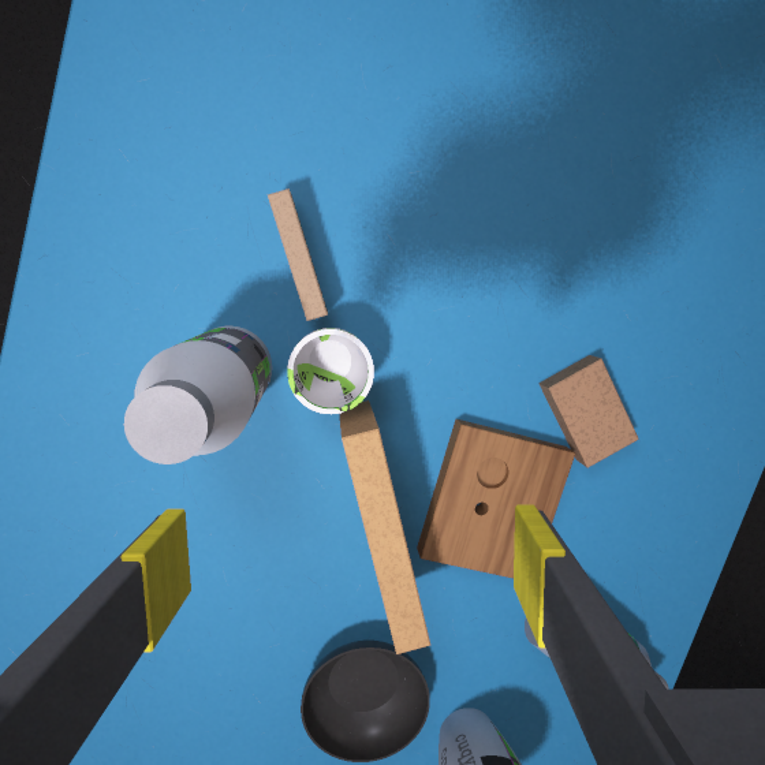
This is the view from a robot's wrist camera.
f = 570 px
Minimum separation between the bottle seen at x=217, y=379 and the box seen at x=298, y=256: 3.2 centimetres
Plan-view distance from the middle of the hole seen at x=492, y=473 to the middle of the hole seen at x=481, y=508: 2.5 centimetres
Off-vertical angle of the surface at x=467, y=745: 9 deg
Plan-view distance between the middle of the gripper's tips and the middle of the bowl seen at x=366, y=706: 20.8 centimetres
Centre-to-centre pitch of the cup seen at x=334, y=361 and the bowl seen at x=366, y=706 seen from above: 22.7 centimetres
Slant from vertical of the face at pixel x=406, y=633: 90 deg
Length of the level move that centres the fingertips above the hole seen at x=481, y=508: 12.1 centimetres
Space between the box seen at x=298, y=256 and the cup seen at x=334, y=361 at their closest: 0.6 centimetres
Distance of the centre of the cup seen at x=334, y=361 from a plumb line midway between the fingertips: 1.9 centimetres
